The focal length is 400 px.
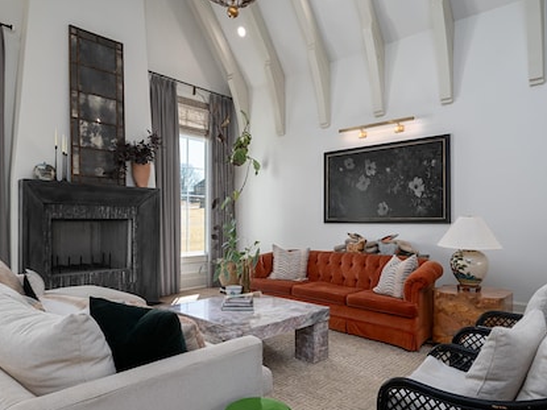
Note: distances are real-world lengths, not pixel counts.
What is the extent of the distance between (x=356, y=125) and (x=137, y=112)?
3.03m

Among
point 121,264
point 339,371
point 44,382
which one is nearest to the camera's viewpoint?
point 44,382

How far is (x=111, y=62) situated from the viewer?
191 inches

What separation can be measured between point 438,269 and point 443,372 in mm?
2179

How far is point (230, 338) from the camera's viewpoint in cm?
276

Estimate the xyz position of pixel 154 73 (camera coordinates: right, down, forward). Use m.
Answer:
(-1.80, -1.98, 5.82)

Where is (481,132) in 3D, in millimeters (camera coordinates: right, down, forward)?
(2313, -818, 4872)

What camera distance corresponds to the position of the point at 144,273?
5.00 metres

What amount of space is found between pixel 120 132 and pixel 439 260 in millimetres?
4258

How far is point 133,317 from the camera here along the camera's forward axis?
4.62 ft

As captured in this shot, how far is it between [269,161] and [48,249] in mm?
3767

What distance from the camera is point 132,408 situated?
123 cm

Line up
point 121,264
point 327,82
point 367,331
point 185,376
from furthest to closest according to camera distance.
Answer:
point 327,82
point 121,264
point 367,331
point 185,376

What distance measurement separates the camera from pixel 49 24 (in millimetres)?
4286

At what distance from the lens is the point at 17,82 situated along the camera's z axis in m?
4.13

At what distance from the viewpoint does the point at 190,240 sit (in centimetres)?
648

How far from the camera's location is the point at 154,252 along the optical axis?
513cm

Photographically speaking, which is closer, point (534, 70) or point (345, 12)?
point (534, 70)

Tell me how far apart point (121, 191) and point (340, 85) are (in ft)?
11.4

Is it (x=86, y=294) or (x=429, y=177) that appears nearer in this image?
(x=86, y=294)

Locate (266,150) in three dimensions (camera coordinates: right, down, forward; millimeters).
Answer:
(-141, -911, 6780)

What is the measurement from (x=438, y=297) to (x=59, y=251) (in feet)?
13.6
